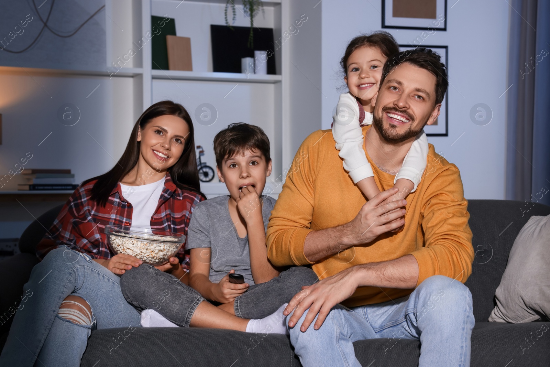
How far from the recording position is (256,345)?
132 cm

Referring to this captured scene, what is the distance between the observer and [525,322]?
60.9 inches

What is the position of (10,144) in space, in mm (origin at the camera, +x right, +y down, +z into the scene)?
(-1728, -251, 3092)

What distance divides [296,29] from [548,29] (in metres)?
1.58

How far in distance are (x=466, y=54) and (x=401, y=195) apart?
85.2 inches

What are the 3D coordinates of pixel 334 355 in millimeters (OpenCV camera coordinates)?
(151, 433, 1190)

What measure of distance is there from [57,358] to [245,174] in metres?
0.82

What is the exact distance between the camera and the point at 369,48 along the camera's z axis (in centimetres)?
185

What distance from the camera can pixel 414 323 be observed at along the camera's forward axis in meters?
1.31

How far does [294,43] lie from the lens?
10.7 feet

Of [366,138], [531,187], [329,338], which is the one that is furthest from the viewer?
[531,187]

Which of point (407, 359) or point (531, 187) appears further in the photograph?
point (531, 187)

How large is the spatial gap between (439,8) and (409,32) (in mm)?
278

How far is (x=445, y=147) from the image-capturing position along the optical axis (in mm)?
3121

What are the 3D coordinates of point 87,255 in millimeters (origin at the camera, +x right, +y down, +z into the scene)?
(-603, 231, 1521)

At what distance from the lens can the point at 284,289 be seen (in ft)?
4.70

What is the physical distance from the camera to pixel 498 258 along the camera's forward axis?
1.78 metres

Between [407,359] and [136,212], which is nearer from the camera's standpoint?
[407,359]

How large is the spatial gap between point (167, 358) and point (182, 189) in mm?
772

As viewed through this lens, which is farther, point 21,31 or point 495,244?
point 21,31

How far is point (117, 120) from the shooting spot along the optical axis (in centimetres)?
324

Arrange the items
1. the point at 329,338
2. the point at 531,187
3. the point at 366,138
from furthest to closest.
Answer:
1. the point at 531,187
2. the point at 366,138
3. the point at 329,338

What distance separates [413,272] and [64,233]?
1.25m
